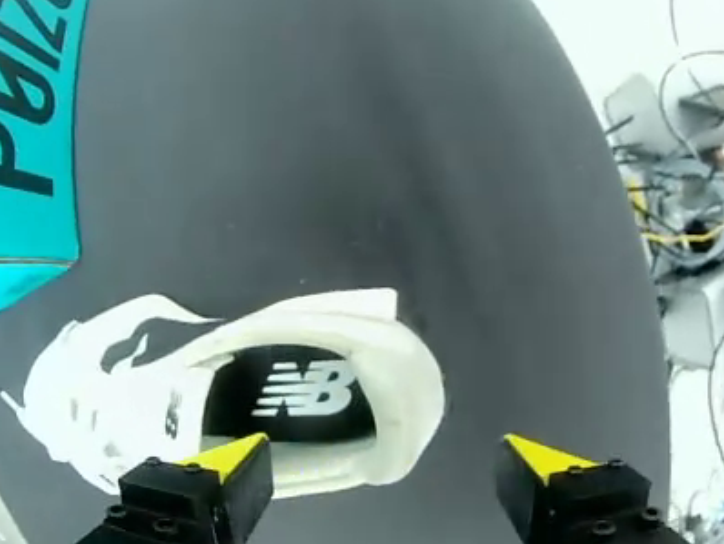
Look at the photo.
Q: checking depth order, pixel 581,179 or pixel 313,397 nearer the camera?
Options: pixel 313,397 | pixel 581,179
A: pixel 313,397
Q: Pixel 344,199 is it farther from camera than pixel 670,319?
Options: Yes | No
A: No
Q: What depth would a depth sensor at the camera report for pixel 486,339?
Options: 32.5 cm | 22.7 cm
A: 22.7 cm
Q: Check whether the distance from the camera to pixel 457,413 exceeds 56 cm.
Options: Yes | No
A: No
